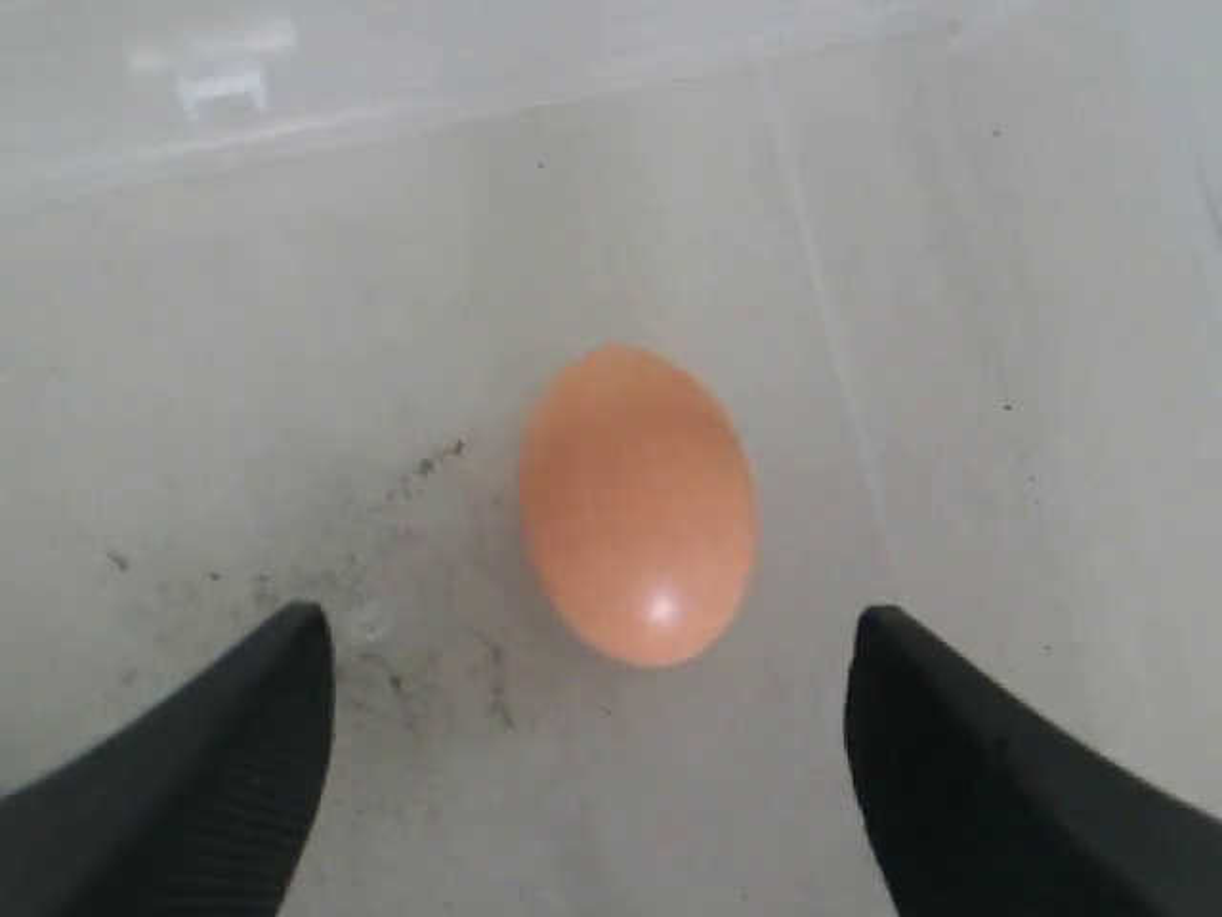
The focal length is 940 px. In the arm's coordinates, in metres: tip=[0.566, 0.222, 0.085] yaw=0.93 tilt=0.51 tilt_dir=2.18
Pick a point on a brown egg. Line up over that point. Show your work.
Brown egg: pixel (638, 507)
Where the gripper would land: (532, 617)
Gap right in the image ≈ 0.011 m
Gap up in the image ≈ 0.022 m
Image right, in the arm's axes = (cos(yaw), sin(yaw)) = (cos(0.93), sin(0.93)) = (0.598, 0.802)
Image up, in the arm's axes = (-sin(yaw), cos(yaw)) = (-0.802, 0.598)
Move = gap right * image right + gap up * image up = 0.011 * (0.598, 0.802) + 0.022 * (-0.802, 0.598) = (-0.011, 0.022) m
Target = tip + move = (0.566, 0.222) + (-0.011, 0.022) = (0.555, 0.244) m
Length of the move = sqrt((-0.011)^2 + 0.022^2) = 0.025 m
Lined up already (within 0.02 m)? 0.025 >= 0.02, so no
